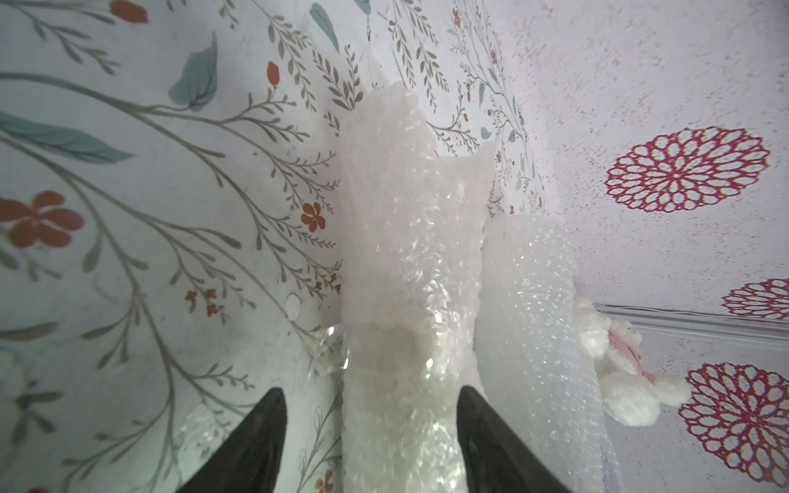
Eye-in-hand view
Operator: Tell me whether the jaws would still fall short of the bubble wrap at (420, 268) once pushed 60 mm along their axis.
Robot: no
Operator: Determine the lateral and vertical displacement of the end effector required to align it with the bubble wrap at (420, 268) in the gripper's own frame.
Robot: 18 mm right / 29 mm up
